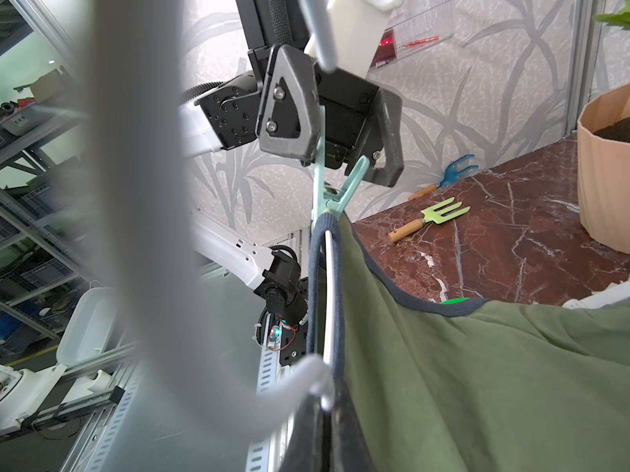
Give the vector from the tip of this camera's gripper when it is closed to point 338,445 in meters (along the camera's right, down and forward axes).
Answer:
(0.002, -0.004, -0.031)

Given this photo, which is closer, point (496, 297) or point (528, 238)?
point (496, 297)

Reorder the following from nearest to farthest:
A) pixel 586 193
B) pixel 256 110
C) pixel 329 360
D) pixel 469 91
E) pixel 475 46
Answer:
pixel 329 360
pixel 256 110
pixel 586 193
pixel 475 46
pixel 469 91

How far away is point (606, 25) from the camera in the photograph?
1.714 feet

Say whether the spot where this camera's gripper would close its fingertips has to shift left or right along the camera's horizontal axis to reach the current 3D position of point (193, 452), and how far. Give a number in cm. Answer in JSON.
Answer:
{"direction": "left", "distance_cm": 21.2}

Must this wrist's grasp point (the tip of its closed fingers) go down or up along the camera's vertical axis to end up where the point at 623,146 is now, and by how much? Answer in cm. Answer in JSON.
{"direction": "up", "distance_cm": 15.3}

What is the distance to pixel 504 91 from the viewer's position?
2.071ft

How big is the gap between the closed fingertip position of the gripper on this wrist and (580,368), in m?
0.28

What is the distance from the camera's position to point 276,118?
188 mm

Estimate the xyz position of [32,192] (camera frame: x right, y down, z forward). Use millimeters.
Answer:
(-2064, -295, 2018)

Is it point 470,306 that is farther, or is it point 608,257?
point 608,257

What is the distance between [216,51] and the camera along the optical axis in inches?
23.05

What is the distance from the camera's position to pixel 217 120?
0.29m

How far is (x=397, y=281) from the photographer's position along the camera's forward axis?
536mm

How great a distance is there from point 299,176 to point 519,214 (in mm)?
523

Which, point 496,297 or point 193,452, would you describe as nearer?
point 496,297

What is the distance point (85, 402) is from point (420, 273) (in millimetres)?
826

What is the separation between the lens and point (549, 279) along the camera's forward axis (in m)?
0.41

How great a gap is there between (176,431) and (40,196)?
2.42 m

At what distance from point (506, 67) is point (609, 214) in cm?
41.3

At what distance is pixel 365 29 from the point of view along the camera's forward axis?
18.4 cm

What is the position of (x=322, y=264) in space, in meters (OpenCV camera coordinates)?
(0.004, 0.012, 0.118)

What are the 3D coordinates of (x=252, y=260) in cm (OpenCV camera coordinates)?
(-10.9, 4.1, 46.5)

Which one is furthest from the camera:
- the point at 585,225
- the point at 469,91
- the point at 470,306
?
the point at 469,91

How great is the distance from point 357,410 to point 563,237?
1.664 ft

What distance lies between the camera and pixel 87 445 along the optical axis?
576 millimetres

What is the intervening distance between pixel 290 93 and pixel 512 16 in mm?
673
